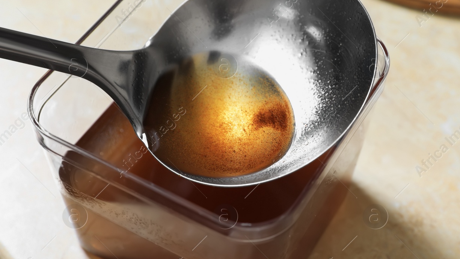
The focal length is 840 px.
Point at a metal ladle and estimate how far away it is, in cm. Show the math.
Position in the image: (252, 31)
Edge pixels: (0, 55), (387, 61)
Size in pixels = sqrt((387 - 0)**2 + (61 - 55)**2) = 387 px
Physical size ~ 16.0 cm
Depth = focal length * physical size / size in pixels = 840 * 16.0 / 387 = 34.7 cm
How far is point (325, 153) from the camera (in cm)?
33.5
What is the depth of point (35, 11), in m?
0.457
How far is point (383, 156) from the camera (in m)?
0.415
